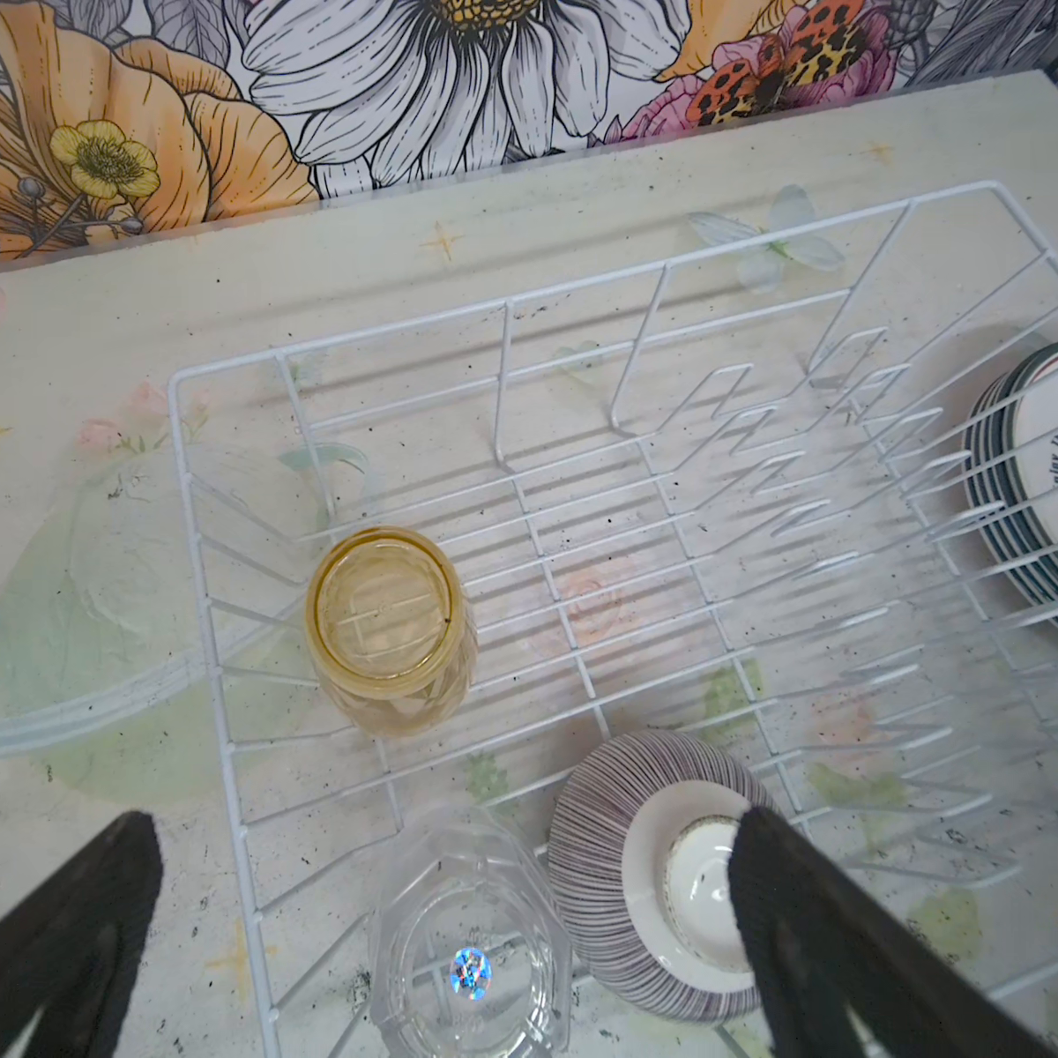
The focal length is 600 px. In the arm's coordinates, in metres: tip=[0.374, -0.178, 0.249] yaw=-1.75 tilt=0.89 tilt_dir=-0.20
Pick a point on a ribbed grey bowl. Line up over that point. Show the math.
Ribbed grey bowl: at (637, 762)
Spot straight below the gripper: (433, 813)
Gap right in the image ≈ 0.091 m
Gap up in the image ≈ 0.019 m
Image right, in the arm's axes = (cos(yaw), sin(yaw)) = (cos(-1.75), sin(-1.75)) = (-0.178, -0.984)
Image up, in the arm's axes = (-sin(yaw), cos(yaw)) = (0.984, -0.178)
Move = gap right × image right + gap up × image up = 0.091 × (-0.178, -0.984) + 0.019 × (0.984, -0.178) = (0.002, -0.093) m
New position = tip + move = (0.374, -0.178) + (0.002, -0.093) = (0.376, -0.271) m
Length of the move = √(0.002² + (-0.093)²) = 0.093 m
Lined up before moving (within 0.02 m)? 0.093 ≥ 0.02, so no
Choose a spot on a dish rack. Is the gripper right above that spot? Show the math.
Dish rack: at (673, 450)
Spot straight below the gripper: (433, 813)
Gap right in the image ≈ 0.156 m
Gap up in the image ≈ 0.198 m
Image right, in the arm's axes = (cos(yaw), sin(yaw)) = (cos(-1.75), sin(-1.75)) = (-0.178, -0.984)
Image up, in the arm's axes = (-sin(yaw), cos(yaw)) = (0.984, -0.178)
Move = gap right × image right + gap up × image up = 0.156 × (-0.178, -0.984) + 0.198 × (0.984, -0.178) = (0.167, -0.189) m
New position = tip + move = (0.374, -0.178) + (0.167, -0.189) = (0.541, -0.367) m
Length of the move = √(0.167² + (-0.189)²) = 0.252 m
Lined up (within 0.02 m)? 0.252 ≥ 0.02, so no
